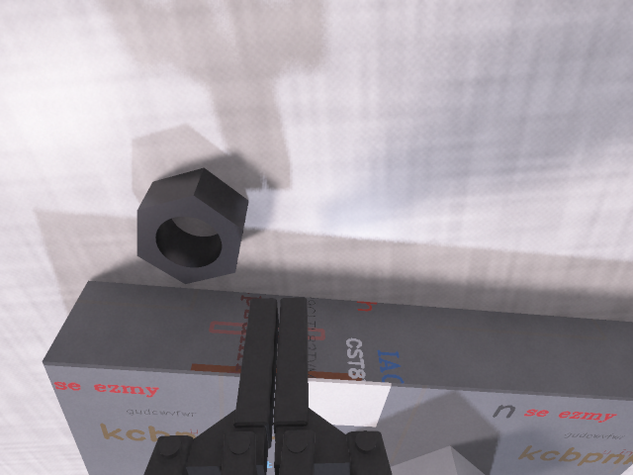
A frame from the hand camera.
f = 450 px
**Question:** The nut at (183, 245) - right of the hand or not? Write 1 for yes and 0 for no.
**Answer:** 0

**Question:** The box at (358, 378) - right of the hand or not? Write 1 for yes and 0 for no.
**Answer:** 1

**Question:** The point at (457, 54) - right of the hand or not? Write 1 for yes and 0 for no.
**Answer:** 1

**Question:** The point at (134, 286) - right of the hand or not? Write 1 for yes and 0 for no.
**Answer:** 0

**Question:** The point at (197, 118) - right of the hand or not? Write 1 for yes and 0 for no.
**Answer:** 0

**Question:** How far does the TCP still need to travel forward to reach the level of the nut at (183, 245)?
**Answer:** 26 mm

